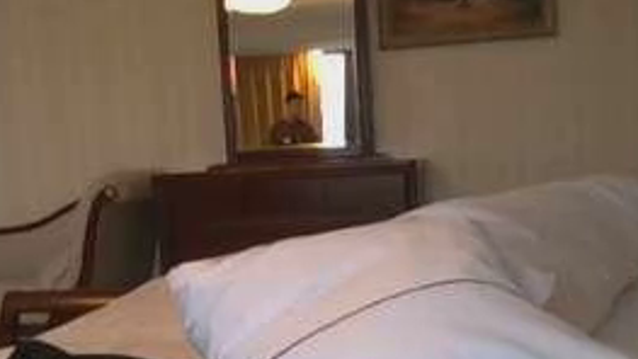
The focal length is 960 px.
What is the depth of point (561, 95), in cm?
406.9
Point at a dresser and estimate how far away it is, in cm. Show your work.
Position in the image: (224, 209)
Edges: (161, 222), (417, 171)
Apparent span = sqrt((417 - 161)**2 + (222 - 171)**2) = 261 px
True span ~ 109.4 cm
Distance from the camera = focal length * true span / apparent span = 960 * 109.4 / 261 = 402.4 cm
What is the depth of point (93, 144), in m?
4.464
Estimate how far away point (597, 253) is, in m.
1.755
